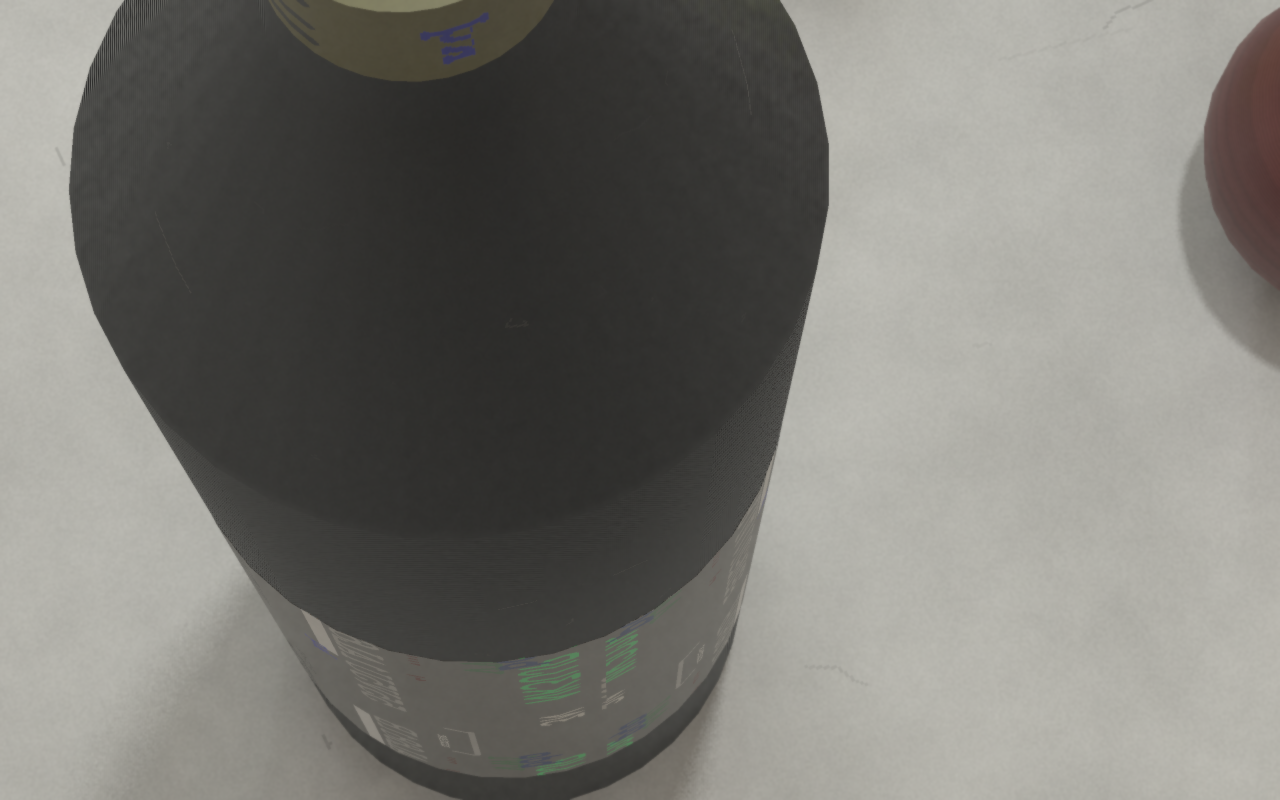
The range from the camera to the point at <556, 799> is 0.530 metres.
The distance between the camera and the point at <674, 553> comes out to 0.360 metres.
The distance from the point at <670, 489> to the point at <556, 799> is 0.219 metres.
